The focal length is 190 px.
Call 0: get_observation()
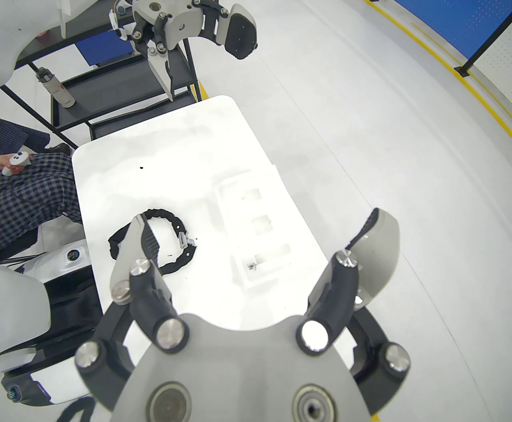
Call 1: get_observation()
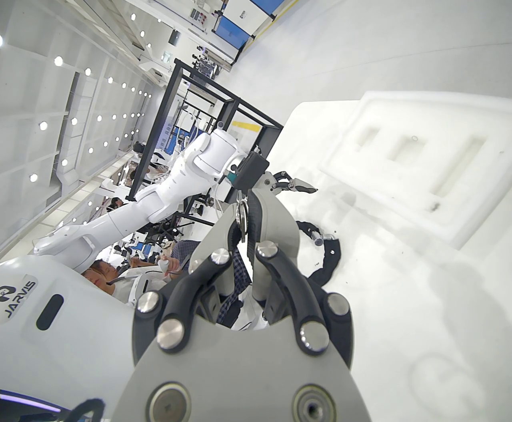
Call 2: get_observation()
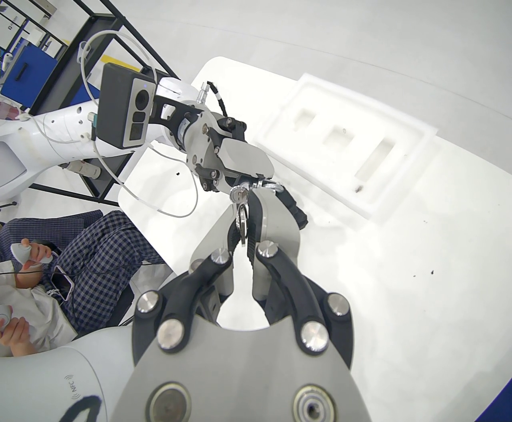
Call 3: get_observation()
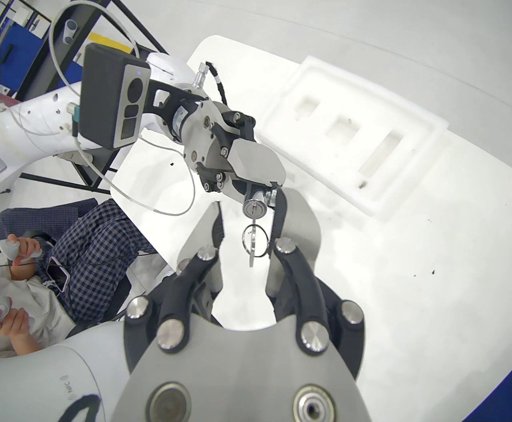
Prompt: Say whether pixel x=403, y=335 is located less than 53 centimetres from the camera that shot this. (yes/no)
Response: yes

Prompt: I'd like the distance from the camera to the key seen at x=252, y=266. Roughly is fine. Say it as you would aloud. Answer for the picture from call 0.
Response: forty-eight centimetres

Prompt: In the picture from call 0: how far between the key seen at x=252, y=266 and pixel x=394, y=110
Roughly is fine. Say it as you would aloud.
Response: one hundred seventy-nine centimetres

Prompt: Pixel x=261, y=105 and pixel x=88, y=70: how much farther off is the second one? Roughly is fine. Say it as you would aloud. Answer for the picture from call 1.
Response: ninety-five centimetres

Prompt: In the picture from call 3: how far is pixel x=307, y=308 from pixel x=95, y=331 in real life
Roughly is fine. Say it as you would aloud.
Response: forty-eight centimetres

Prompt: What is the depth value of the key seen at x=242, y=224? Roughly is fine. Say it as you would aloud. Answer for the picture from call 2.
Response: eleven centimetres

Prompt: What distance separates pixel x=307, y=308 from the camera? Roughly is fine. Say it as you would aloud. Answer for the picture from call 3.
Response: six centimetres

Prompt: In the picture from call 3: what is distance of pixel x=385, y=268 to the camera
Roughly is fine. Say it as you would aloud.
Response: thirty-four centimetres

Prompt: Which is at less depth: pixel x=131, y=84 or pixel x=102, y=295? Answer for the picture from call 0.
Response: pixel x=102, y=295

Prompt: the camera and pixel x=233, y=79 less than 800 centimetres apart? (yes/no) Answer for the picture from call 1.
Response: yes

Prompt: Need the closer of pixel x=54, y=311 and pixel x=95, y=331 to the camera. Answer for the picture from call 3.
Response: pixel x=95, y=331

